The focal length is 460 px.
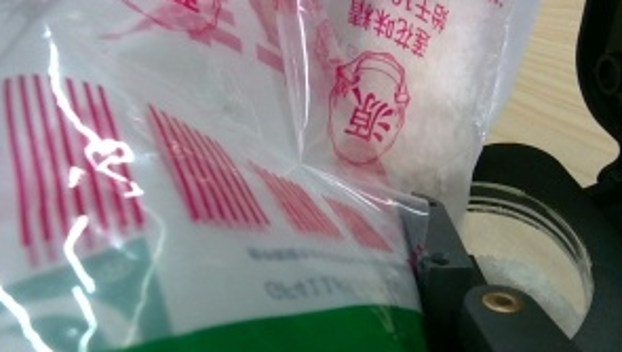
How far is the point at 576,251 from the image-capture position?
3.51 inches

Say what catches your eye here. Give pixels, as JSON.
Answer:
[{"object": "clear jar", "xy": [530, 253]}]

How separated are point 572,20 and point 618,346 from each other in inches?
11.38

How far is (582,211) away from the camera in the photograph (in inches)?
4.11

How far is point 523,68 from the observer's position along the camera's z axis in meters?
0.278

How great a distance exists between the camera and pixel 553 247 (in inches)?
3.74

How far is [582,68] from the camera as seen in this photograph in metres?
0.116

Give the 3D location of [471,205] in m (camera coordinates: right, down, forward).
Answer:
(0.042, 0.008, 0.117)

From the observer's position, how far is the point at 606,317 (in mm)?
84

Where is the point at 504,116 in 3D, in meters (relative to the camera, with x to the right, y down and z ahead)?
(0.110, -0.034, 0.253)

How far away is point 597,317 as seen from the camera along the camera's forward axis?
0.085m

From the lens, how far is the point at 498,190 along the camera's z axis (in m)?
0.106
